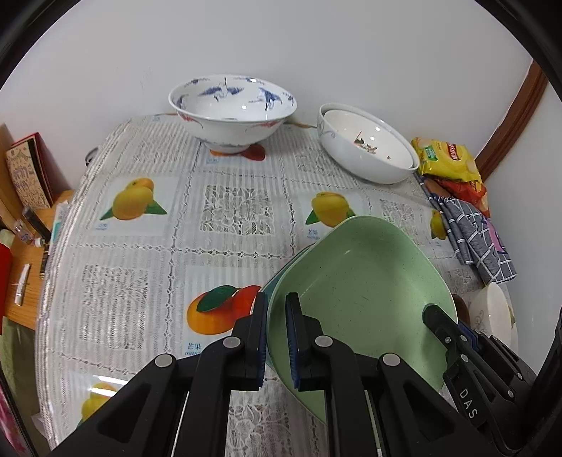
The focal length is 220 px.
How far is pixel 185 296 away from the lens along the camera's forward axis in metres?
0.178

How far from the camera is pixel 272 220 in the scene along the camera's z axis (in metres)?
0.248

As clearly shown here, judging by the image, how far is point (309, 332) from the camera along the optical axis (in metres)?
0.081

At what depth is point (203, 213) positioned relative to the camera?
233mm

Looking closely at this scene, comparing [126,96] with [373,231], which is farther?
[126,96]

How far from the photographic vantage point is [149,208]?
21.8cm

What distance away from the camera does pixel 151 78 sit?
0.277 meters

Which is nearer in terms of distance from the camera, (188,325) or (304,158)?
(188,325)

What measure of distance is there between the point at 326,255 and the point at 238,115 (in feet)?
0.989

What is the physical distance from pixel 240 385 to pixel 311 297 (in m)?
0.080

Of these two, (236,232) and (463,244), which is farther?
(463,244)

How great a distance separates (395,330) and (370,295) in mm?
35

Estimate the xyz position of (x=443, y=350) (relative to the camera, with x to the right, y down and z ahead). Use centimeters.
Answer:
(13.0, 9.2, 11.8)

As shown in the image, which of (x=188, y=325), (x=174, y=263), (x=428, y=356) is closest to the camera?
(x=428, y=356)

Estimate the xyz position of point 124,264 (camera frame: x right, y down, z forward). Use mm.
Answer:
(-155, 33, 176)

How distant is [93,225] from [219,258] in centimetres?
16.2

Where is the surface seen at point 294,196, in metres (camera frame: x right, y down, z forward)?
(0.017, -0.040, 0.277)

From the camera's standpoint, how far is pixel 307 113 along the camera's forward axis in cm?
39.6

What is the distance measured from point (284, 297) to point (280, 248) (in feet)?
0.388

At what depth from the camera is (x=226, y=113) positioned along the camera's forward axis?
327mm

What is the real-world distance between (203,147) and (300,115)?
21.2cm

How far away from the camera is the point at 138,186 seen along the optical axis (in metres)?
0.231

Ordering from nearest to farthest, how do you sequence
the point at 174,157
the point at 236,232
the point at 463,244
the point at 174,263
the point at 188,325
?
the point at 188,325 → the point at 174,263 → the point at 236,232 → the point at 174,157 → the point at 463,244
